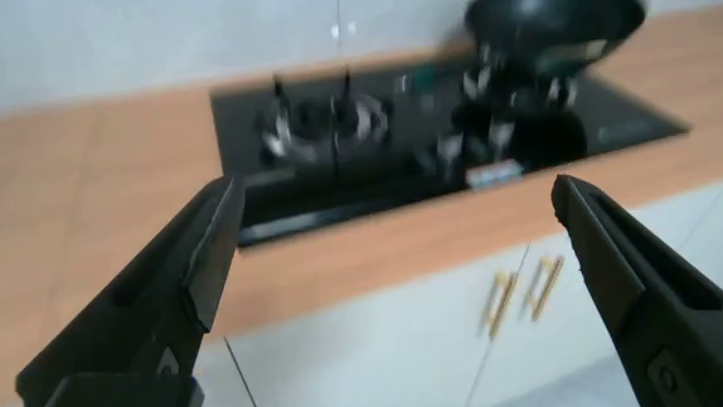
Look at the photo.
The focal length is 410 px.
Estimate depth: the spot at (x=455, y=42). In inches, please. approximately 41.2 in
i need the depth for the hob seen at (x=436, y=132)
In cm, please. approximately 66.4 cm
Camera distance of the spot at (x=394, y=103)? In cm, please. approximately 72.3 cm
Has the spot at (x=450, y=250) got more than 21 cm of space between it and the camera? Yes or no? yes
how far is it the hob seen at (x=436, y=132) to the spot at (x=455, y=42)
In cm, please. approximately 50.2 cm
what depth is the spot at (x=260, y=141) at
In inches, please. approximately 25.3 in
